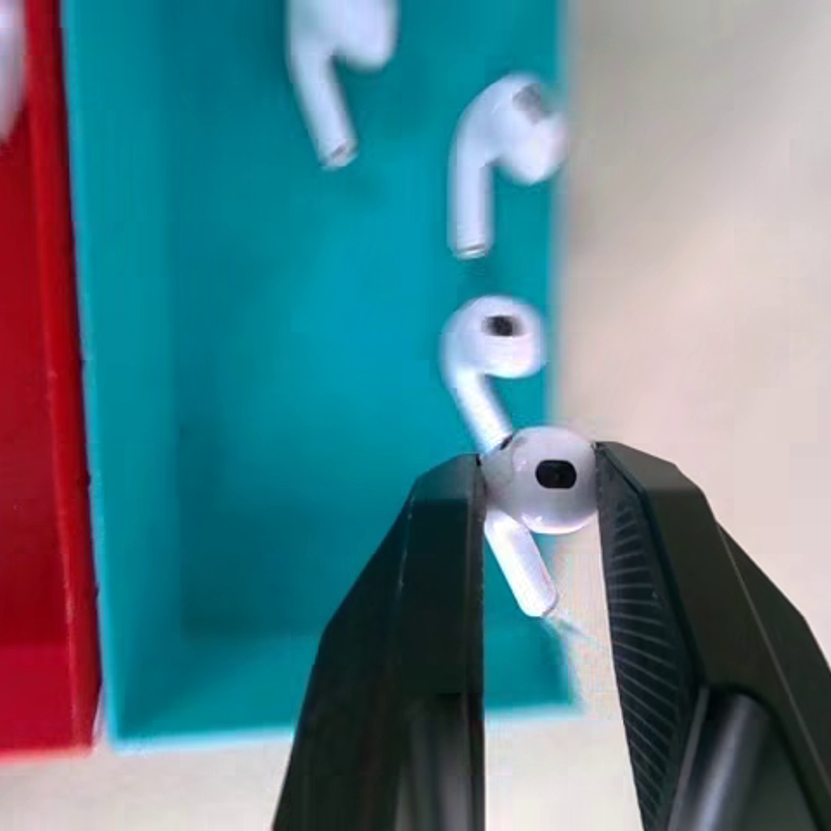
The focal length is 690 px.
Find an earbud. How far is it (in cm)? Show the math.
Location: (530, 148)
Edge pixels: (450, 212), (547, 97)
Size in pixels = sqrt((547 - 450)^2 + (212 - 97)^2) = 150 px
Actual size ≈ 3.5 cm
Distance = focal length * actual size / size in pixels = 690 * 3.5 / 150 = 16.1 cm
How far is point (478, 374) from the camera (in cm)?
14.5
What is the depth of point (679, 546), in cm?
7.0
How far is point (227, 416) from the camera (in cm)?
16.7
